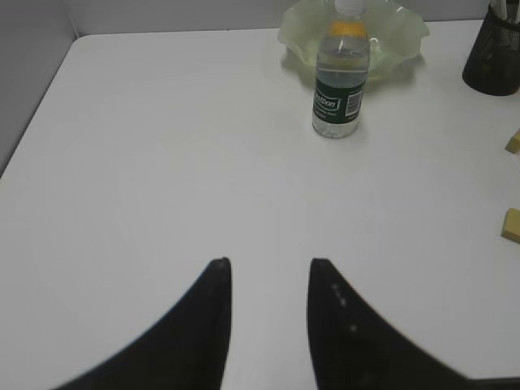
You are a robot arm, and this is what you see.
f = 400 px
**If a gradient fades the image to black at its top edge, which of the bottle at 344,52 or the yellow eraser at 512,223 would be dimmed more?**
The bottle

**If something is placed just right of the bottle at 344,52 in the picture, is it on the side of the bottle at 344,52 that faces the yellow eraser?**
Yes

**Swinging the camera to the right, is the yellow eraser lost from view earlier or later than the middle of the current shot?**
Later

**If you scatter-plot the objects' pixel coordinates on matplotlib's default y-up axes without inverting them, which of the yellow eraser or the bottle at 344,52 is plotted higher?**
The yellow eraser

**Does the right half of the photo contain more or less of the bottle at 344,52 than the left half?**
More

